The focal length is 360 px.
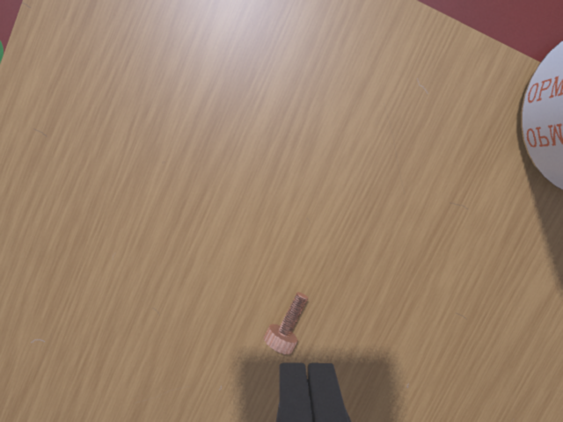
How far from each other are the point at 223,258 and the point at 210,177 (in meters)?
0.037

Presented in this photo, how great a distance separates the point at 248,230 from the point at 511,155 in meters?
0.124

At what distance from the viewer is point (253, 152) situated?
0.161m

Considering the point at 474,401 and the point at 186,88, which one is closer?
the point at 186,88

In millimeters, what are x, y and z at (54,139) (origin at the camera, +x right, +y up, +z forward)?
(-99, 31, 158)

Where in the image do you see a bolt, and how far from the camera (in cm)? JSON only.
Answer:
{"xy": [282, 332], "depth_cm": 16.2}

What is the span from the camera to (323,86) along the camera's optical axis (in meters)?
0.159

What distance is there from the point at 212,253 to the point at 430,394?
126 mm

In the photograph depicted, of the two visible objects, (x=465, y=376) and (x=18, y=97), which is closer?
(x=18, y=97)

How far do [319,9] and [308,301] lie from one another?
129 millimetres

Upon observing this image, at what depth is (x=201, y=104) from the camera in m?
0.158

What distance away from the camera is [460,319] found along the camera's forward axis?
17.3cm

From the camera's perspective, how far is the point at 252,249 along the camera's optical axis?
0.166 metres

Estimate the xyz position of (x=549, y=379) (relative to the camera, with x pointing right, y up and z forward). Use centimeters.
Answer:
(13.1, -8.2, 17.8)

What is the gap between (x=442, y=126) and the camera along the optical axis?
162mm

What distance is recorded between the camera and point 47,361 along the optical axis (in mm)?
170

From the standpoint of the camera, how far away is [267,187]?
0.536ft
